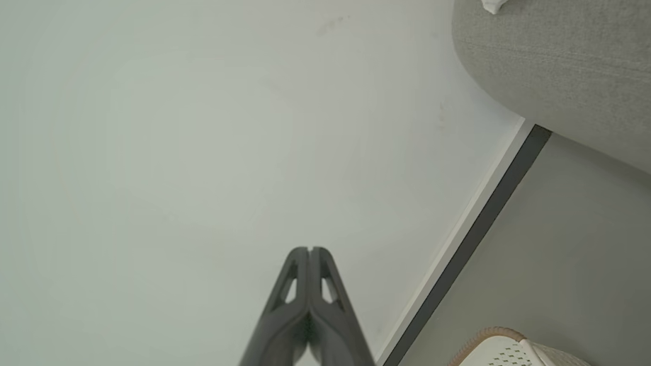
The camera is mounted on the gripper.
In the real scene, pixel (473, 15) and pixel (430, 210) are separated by 15.5 inches, point to point.
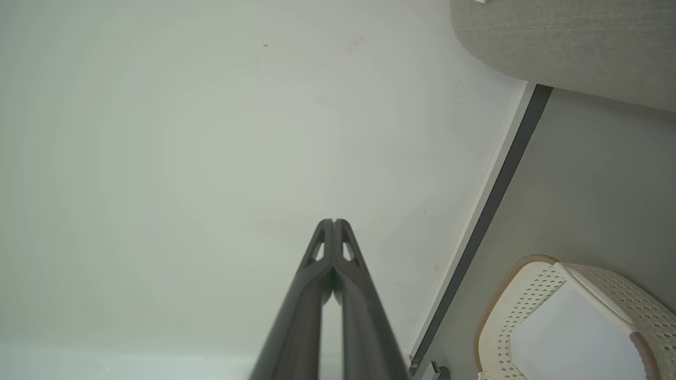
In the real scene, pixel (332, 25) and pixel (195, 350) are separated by 43.1 inches, point to point.
